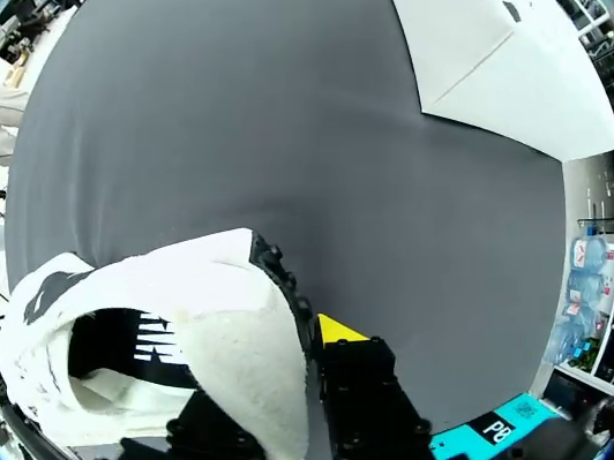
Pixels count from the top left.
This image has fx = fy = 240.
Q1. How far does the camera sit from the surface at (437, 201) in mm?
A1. 199 millimeters.

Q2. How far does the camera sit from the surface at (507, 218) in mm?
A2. 204 millimeters.

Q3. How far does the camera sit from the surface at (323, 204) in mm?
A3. 193 millimeters.

